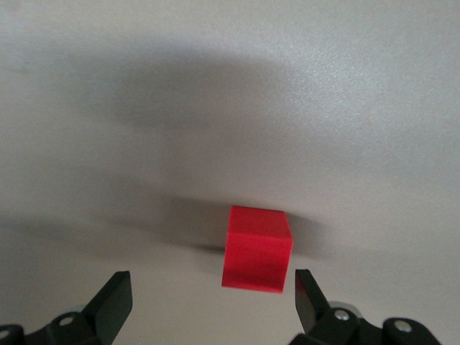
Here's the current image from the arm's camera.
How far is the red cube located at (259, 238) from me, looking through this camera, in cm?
14.3cm

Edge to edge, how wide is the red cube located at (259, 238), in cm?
3.4cm

